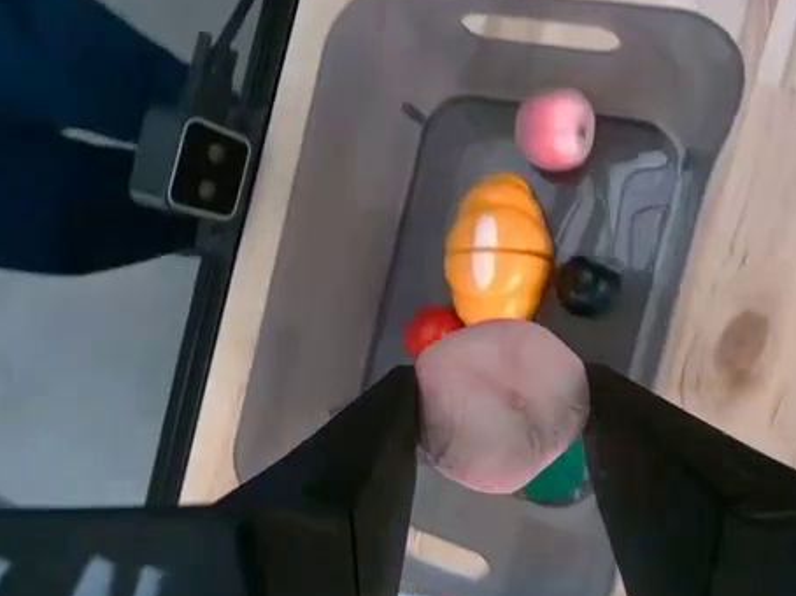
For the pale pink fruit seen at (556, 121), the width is 0.031 m.
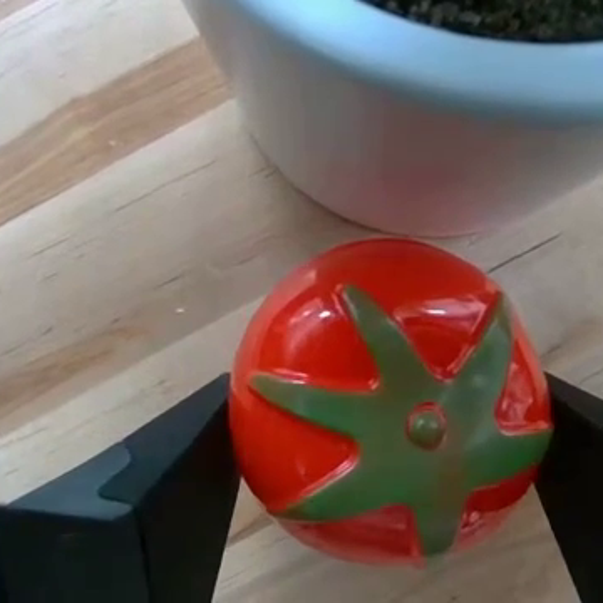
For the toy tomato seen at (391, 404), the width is 0.049 m.
